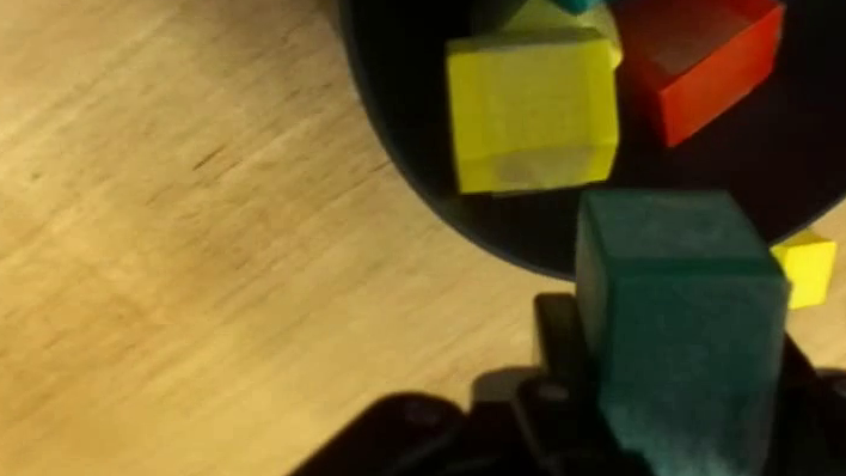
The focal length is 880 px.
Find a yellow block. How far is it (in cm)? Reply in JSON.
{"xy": [529, 77], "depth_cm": 21.4}
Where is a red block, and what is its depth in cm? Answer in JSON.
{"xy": [699, 23], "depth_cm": 25.0}
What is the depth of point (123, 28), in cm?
23.8
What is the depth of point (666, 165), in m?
0.27
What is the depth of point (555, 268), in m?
0.24
